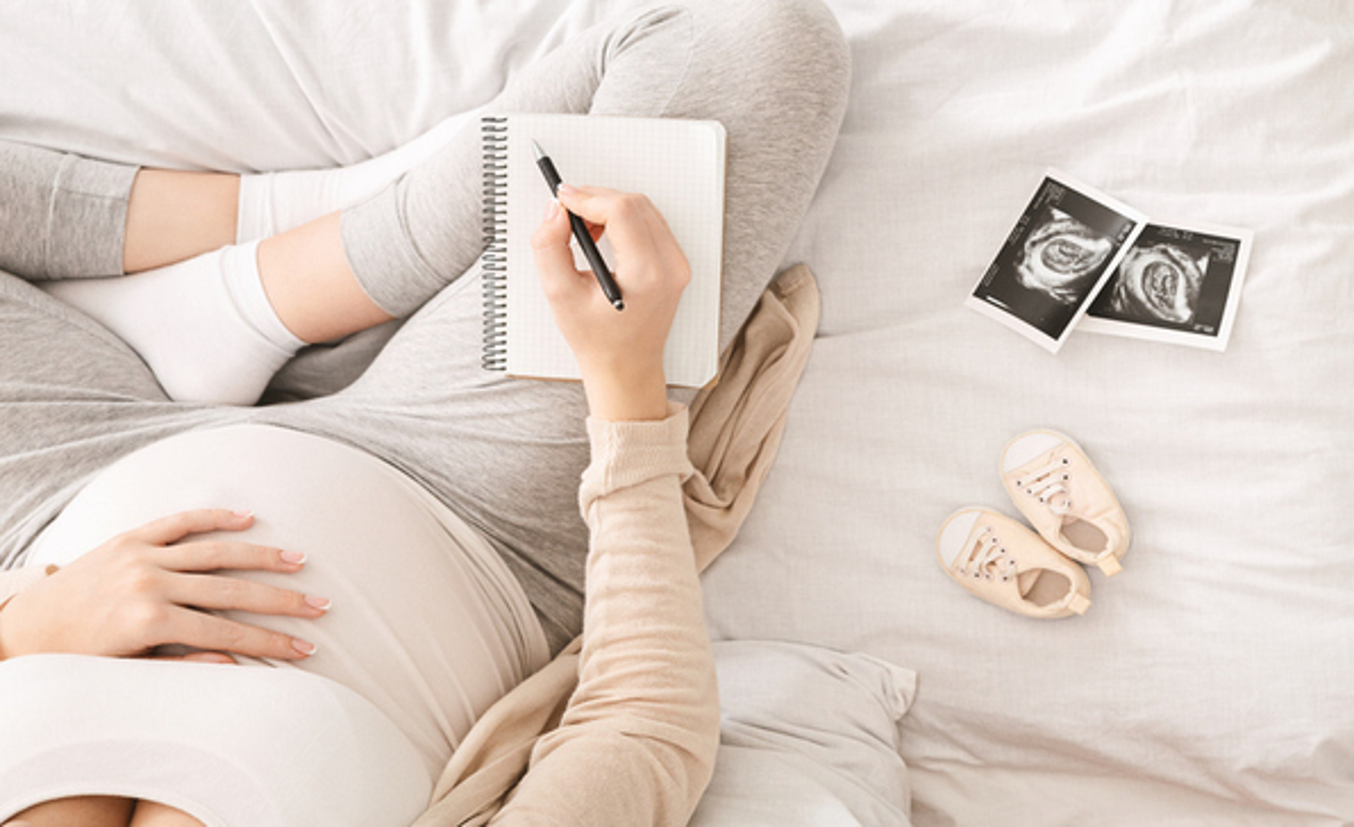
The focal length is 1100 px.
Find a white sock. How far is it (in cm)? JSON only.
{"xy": [194, 323], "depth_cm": 92.7}
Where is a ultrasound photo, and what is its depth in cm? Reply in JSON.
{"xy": [1057, 260], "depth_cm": 88.2}
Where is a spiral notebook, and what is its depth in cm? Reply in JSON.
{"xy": [614, 166], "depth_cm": 76.1}
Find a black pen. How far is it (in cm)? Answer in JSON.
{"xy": [580, 232], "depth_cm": 69.7}
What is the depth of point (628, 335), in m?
0.687
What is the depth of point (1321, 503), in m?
0.836
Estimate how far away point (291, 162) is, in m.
1.015
